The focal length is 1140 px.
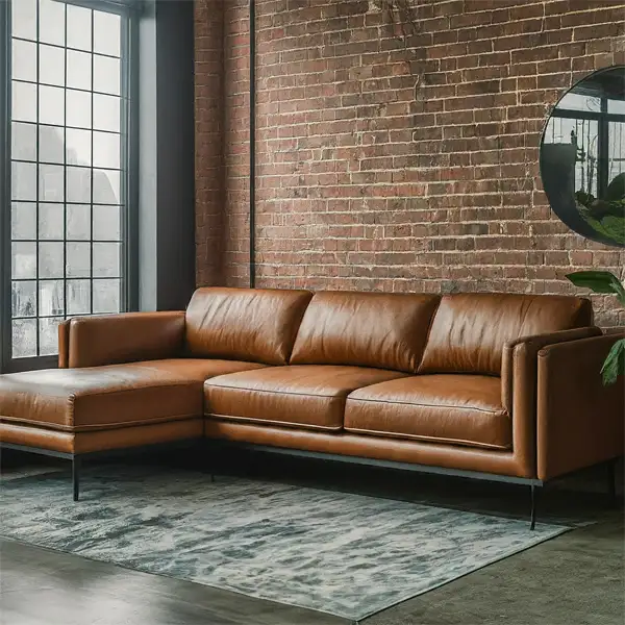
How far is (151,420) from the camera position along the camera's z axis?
16.9 feet

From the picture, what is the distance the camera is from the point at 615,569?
381 centimetres

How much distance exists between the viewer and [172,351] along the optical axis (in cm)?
617

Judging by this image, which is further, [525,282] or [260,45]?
[260,45]

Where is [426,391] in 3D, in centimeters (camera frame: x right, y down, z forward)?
(47, 33, 473)

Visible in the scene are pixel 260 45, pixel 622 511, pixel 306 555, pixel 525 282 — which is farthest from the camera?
pixel 260 45

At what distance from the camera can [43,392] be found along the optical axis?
5000 millimetres

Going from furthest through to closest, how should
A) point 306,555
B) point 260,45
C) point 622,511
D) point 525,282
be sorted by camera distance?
point 260,45 > point 525,282 > point 622,511 > point 306,555

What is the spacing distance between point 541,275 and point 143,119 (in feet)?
8.45

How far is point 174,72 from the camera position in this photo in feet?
21.9

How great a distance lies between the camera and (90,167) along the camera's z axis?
21.0 ft

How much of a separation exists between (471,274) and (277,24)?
1.90 m

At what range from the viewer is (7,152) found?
5898mm

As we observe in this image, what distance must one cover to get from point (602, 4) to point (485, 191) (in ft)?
3.42

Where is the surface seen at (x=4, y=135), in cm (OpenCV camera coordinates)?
(-159, -91, 589)

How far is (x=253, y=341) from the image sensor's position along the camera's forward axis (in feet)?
19.5

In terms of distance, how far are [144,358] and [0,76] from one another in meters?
1.64

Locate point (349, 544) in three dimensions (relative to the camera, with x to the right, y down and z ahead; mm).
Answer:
(136, 850, 4172)

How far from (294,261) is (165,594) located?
3169mm

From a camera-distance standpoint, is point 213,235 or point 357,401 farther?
point 213,235

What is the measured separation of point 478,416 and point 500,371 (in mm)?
624

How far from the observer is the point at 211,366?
571 centimetres

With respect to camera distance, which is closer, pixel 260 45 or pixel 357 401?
pixel 357 401
